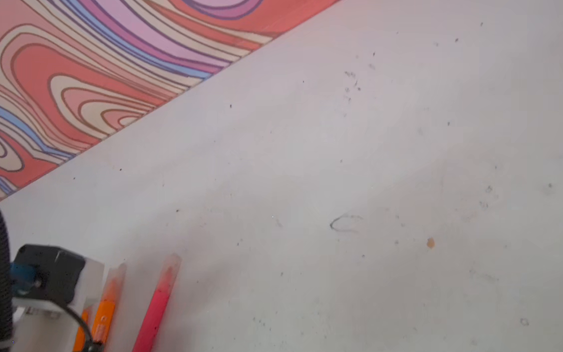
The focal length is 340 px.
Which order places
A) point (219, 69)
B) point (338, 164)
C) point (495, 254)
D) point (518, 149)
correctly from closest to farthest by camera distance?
point (495, 254) < point (518, 149) < point (338, 164) < point (219, 69)

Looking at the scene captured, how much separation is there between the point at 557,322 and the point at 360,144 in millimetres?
208

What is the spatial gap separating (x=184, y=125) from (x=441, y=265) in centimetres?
39.1

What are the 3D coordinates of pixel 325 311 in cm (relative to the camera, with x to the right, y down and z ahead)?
(3.6, 10.4, 27.1)

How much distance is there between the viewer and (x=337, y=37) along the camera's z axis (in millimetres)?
462

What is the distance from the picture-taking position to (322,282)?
285mm

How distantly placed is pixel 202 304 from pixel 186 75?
38.0 cm

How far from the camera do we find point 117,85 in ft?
1.87

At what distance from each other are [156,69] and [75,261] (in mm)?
403

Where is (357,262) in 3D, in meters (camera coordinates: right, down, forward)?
(0.065, 0.069, 0.281)

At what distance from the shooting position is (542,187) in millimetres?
247

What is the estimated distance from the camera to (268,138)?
1.351 ft

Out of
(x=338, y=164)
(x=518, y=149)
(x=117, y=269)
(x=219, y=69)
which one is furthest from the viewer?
(x=219, y=69)

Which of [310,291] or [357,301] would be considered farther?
[310,291]

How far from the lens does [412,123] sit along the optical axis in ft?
1.09

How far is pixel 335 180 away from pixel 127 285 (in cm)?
25.7

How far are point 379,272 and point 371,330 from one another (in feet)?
0.14

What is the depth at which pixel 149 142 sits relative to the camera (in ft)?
1.71

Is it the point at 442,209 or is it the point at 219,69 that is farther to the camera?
the point at 219,69

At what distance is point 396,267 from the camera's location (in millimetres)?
265

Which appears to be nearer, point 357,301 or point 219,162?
point 357,301

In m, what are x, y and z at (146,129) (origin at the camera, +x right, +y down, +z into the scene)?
(-0.210, -0.067, 0.543)

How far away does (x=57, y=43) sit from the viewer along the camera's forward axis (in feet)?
1.69
